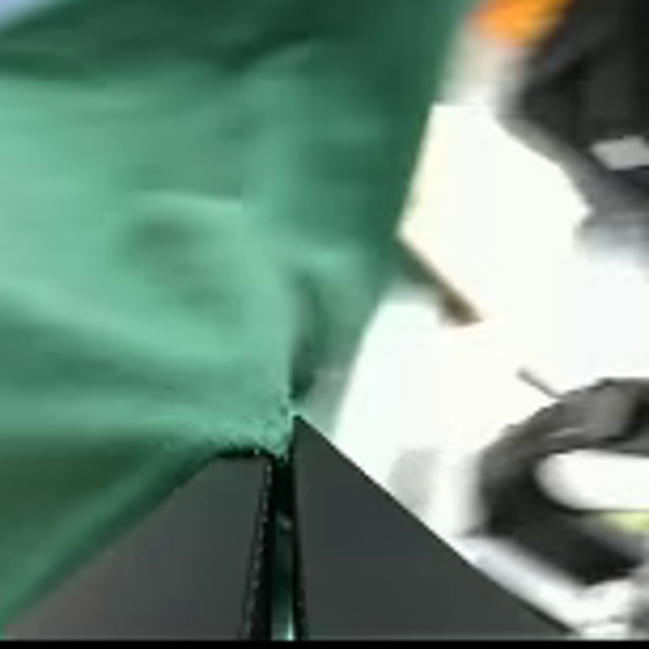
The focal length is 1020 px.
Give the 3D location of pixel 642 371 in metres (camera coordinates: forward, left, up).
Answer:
(1.026, -0.315, -0.046)

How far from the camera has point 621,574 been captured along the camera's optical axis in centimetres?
77.8

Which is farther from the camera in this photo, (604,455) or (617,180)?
(617,180)

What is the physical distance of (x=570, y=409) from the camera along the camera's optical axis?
0.748m

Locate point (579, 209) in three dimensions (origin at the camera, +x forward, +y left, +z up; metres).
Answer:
(1.018, -0.251, 0.114)

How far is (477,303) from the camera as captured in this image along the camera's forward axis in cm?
93.3

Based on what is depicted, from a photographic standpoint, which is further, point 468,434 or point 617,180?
point 617,180

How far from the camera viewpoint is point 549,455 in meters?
0.729

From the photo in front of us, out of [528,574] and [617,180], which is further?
[617,180]

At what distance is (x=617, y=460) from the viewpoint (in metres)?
0.701

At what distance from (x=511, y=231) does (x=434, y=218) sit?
0.247ft

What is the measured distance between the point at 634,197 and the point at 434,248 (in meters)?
0.401

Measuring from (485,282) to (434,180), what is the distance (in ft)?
0.339

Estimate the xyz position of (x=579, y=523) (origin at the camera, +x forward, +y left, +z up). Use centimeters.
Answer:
(74.4, -18.2, -14.3)

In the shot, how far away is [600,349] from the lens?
39.72 inches

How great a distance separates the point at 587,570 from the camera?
0.785 meters

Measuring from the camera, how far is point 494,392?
88.3cm

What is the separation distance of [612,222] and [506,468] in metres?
0.489

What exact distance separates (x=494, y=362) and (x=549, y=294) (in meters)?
0.146

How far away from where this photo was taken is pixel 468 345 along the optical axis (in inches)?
36.41

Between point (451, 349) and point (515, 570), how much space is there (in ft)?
0.694
